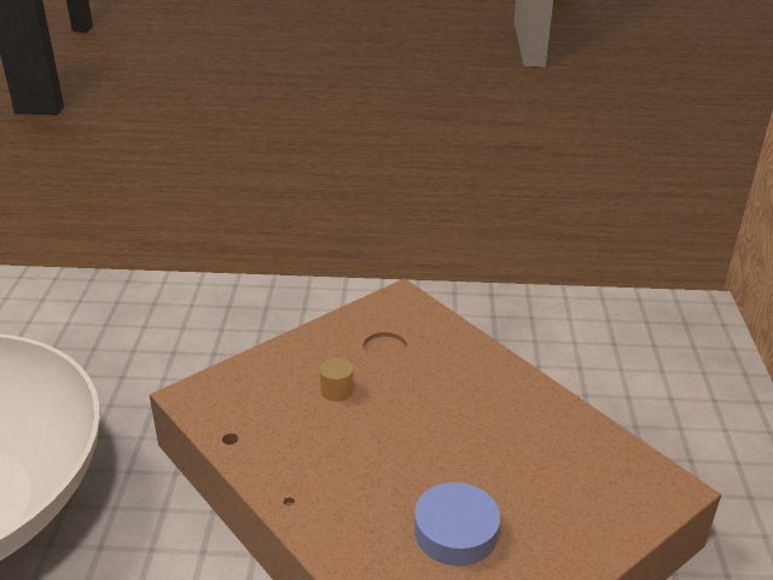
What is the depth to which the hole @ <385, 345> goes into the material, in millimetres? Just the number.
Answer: 3
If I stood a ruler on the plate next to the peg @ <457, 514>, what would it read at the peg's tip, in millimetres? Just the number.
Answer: 11
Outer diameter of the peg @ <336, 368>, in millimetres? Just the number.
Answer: 16
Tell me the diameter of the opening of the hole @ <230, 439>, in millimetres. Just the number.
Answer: 8
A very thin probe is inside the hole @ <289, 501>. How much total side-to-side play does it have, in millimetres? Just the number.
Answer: 5
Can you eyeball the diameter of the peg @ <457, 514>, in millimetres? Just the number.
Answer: 35
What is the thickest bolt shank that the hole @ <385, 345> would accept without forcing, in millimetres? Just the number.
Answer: 24
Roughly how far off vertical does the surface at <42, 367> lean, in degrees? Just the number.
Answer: 26
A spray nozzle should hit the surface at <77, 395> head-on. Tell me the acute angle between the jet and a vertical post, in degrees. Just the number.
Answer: 63
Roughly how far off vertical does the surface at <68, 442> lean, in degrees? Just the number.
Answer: 46
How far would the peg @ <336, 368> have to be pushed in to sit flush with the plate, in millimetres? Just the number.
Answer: 14
